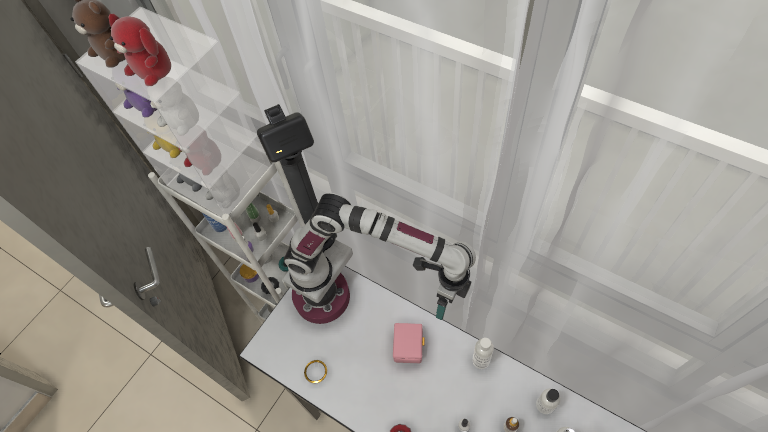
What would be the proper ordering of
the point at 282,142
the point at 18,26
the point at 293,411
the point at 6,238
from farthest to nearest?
1. the point at 6,238
2. the point at 293,411
3. the point at 18,26
4. the point at 282,142

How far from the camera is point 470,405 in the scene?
1504 mm

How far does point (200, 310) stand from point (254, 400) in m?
0.482

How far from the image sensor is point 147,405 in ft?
7.609

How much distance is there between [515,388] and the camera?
1517 millimetres

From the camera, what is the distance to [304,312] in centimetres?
162.7

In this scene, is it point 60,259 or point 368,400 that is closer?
point 60,259

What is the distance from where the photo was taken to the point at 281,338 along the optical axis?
164.0 centimetres

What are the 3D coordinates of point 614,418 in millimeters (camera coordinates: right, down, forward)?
(604, 531, 1460)

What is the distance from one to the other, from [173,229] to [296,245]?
1.110 meters

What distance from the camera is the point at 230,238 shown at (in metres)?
1.671

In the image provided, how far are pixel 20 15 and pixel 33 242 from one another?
0.787 meters

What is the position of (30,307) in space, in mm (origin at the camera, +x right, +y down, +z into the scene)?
(-1646, 426, 2592)

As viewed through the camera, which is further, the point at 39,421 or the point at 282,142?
the point at 39,421

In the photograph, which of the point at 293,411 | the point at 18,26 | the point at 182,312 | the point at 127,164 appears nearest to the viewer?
the point at 18,26

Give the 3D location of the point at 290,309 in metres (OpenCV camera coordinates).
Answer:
(-0.283, 0.283, 1.684)

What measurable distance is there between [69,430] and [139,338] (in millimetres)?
437

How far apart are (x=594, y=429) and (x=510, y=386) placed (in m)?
0.233

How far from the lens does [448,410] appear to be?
1.501 meters

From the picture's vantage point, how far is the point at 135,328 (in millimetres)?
2499

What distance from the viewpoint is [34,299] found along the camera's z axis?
2.612m

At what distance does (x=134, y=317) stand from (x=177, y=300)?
376 millimetres

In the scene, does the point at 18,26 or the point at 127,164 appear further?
the point at 127,164
